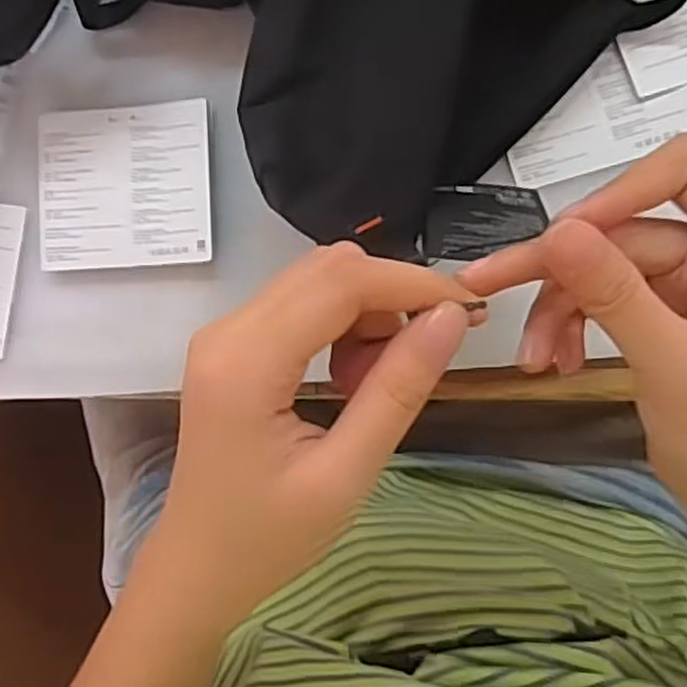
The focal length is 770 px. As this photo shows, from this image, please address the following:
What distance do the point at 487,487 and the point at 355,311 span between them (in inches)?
10.52

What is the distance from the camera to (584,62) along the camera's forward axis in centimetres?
39.6

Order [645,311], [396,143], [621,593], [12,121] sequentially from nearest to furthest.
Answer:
1. [645,311]
2. [396,143]
3. [621,593]
4. [12,121]

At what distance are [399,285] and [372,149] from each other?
4.63 inches

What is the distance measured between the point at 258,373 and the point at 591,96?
0.294m

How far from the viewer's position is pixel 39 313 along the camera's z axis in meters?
0.437

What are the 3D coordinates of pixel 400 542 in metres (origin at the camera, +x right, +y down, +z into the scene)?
(0.025, 0.091, 0.364)

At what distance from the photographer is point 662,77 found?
41.0cm

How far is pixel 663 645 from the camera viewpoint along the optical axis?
37.8 centimetres

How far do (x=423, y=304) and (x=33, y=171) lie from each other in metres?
0.298

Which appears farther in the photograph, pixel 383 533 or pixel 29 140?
pixel 29 140

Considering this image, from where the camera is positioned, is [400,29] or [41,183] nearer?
[400,29]

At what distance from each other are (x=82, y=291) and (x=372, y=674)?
26.5 centimetres

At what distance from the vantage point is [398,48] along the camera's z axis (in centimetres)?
31.8

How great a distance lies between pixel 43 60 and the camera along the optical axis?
429 millimetres

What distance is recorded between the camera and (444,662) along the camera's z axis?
31.9 centimetres

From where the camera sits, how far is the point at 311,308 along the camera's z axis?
0.674 ft

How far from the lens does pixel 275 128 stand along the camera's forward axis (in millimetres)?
319

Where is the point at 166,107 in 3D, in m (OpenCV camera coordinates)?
(-0.099, -0.132, 0.417)

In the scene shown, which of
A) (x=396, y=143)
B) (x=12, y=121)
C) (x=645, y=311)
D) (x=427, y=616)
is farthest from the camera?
(x=12, y=121)

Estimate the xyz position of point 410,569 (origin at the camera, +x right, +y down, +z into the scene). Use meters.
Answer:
(0.029, 0.101, 0.356)

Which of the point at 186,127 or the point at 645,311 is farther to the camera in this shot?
the point at 186,127
